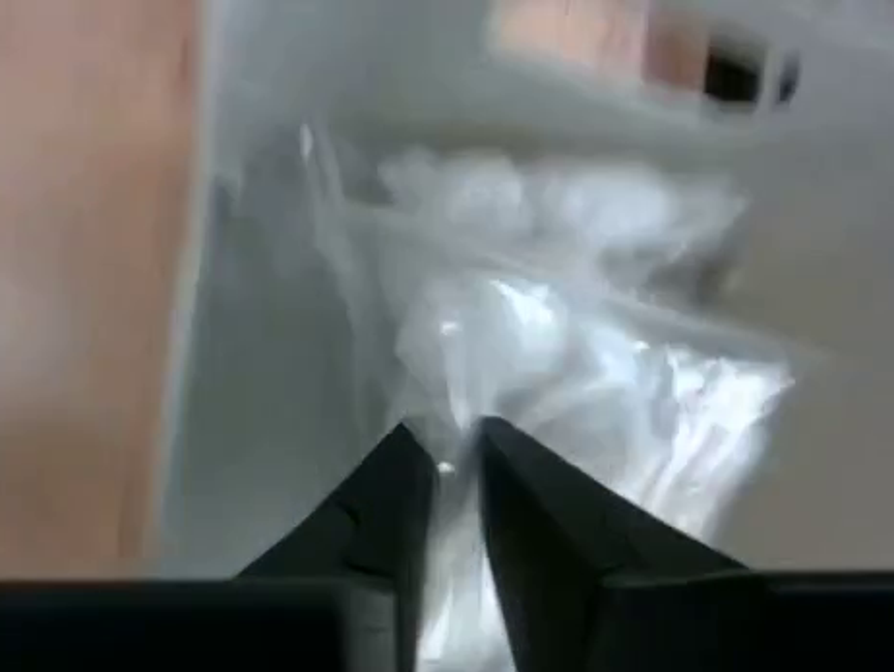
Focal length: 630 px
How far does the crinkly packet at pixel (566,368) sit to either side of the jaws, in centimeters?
2.3 to the right

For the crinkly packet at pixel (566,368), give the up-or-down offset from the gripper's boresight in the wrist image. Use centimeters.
0.5 up

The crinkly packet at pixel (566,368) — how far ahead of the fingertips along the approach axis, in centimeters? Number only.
2.6

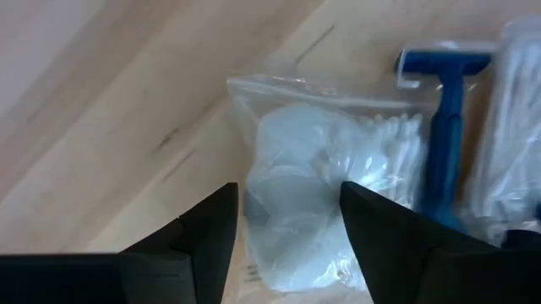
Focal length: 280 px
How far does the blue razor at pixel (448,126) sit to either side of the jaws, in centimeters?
6.9 to the right

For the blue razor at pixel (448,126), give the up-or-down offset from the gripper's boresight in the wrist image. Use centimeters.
2.3 up

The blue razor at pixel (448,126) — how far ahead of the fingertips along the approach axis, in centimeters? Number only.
2.2

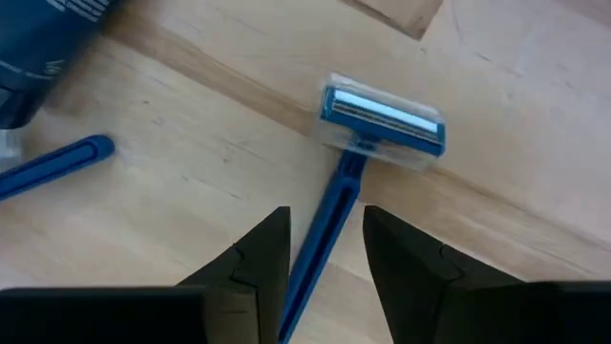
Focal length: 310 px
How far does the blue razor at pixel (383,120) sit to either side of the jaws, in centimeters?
1.4 to the right

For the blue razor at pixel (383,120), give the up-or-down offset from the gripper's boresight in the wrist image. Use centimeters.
3.6 up

